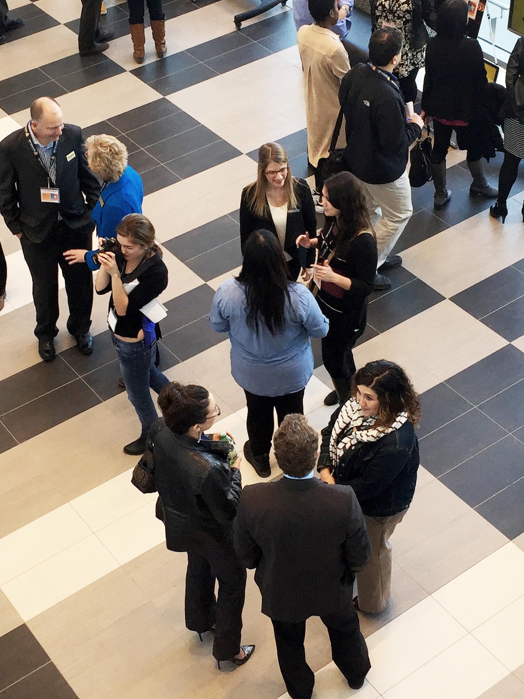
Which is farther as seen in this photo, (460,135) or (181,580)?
(460,135)

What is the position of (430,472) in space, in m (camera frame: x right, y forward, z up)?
(0.84, 5.79, -0.61)

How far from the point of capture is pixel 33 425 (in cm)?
628

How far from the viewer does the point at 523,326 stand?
6.62 meters

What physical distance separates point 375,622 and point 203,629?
2.51ft

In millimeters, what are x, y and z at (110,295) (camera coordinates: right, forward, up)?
(-773, 5899, 274)

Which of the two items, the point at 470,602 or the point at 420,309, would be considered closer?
the point at 470,602

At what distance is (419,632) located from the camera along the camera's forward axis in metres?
5.07

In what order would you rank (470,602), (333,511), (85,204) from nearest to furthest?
(333,511) < (470,602) < (85,204)

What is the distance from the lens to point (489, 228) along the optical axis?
739cm

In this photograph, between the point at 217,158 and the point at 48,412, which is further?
the point at 217,158

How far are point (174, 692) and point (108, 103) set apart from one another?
5.23m

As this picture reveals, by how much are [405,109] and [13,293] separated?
2.69 metres

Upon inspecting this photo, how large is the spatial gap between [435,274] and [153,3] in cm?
362

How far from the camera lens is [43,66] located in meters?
9.39

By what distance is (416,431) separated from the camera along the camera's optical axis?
5.66m

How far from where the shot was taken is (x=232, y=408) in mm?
6222

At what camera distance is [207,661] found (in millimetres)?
5004

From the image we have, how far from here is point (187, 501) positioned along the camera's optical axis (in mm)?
4286

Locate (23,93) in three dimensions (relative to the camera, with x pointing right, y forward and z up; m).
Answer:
(-1.87, 9.04, 2.01)

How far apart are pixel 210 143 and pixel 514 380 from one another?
3.18 metres

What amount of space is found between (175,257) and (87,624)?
2.79 meters

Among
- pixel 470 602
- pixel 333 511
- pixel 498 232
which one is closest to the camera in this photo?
pixel 333 511
